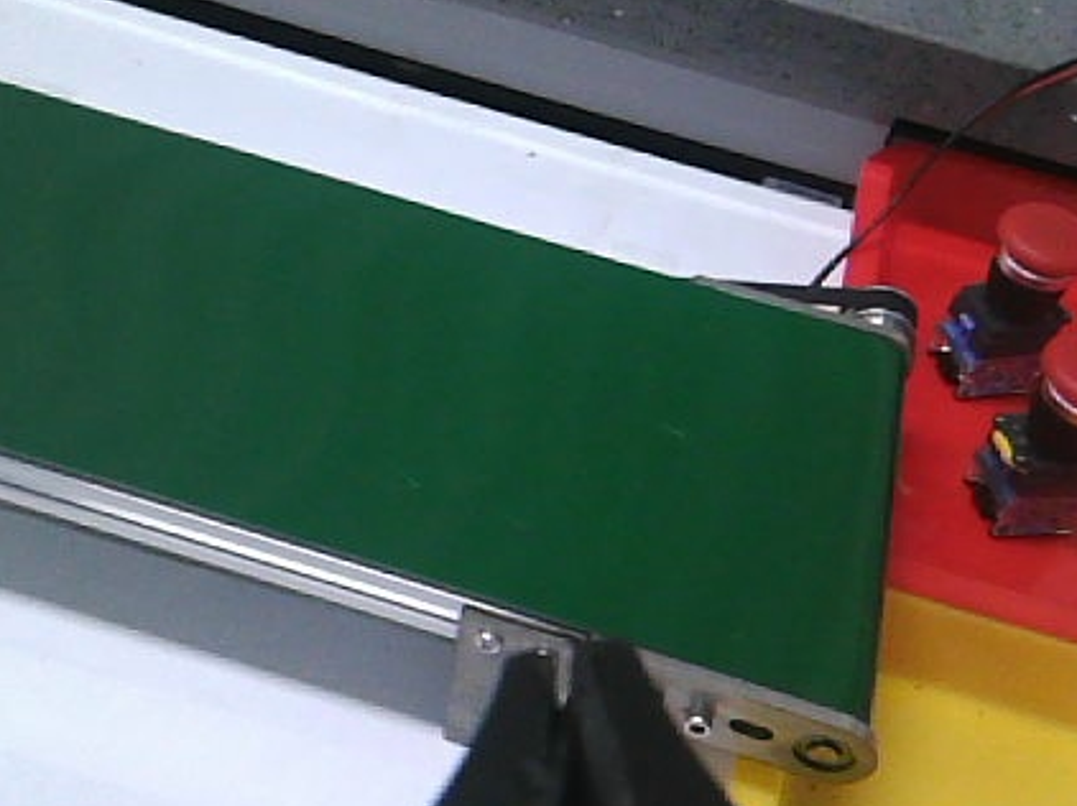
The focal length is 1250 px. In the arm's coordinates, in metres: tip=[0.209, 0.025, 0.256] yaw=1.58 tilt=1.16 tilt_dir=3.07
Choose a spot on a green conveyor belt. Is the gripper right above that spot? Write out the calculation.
Green conveyor belt: at (422, 394)
Spot straight below the gripper: below the picture
Offset right in the picture ≈ -0.021 m
Offset up in the picture ≈ 0.211 m
Picture right, in the arm's axes = (cos(yaw), sin(yaw)) = (cos(1.58), sin(1.58)) = (-0.009, 1.000)
Picture up, in the arm's axes = (-sin(yaw), cos(yaw)) = (-1.000, -0.009)
Move = offset right × picture right + offset up × picture up = -0.021 × (-0.009, 1.000) + 0.211 × (-1.000, -0.009) = (-0.211, -0.023) m
Target = tip + move = (0.209, 0.025) + (-0.211, -0.023) = (-0.002, 0.002) m
Length of the move = √((-0.211)² + (-0.023)²) = 0.212 m
Lined up (within 0.02 m)? 0.212 ≥ 0.02, so no
